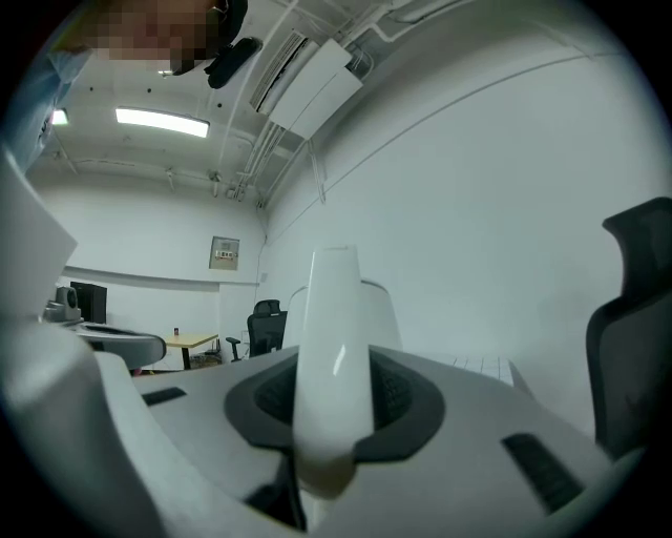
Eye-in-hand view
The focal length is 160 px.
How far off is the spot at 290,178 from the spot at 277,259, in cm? Roughly 119 centimeters.
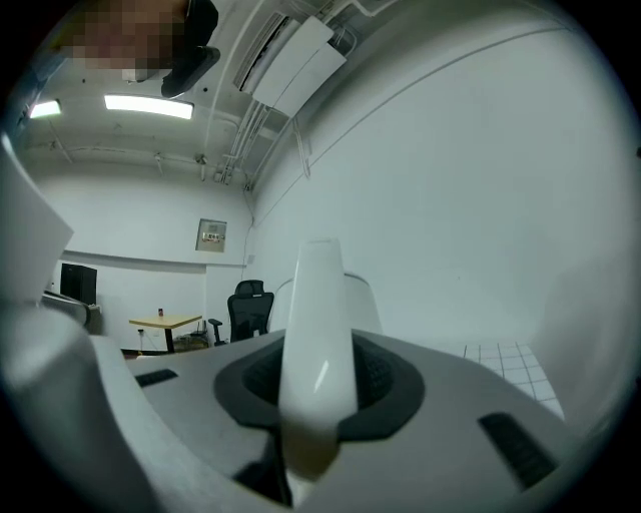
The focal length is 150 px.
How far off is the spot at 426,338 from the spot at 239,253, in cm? Roughly 255 centimeters.
